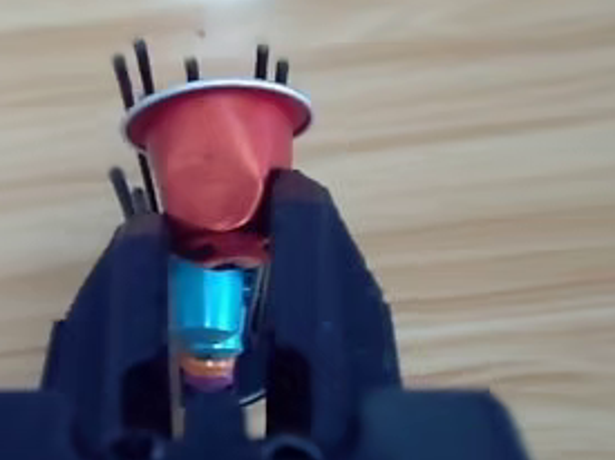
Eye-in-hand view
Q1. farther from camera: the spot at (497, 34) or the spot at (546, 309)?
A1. spot at (497, 34)

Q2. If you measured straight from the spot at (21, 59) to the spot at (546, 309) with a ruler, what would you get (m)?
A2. 0.344

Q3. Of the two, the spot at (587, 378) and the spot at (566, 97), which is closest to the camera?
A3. spot at (587, 378)

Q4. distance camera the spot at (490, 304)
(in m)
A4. 0.380

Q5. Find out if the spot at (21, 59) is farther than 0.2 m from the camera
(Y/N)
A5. Y

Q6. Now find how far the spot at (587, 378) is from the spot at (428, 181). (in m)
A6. 0.135

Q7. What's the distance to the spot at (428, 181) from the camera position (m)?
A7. 0.403

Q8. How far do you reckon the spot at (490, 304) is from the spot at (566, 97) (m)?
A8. 0.148

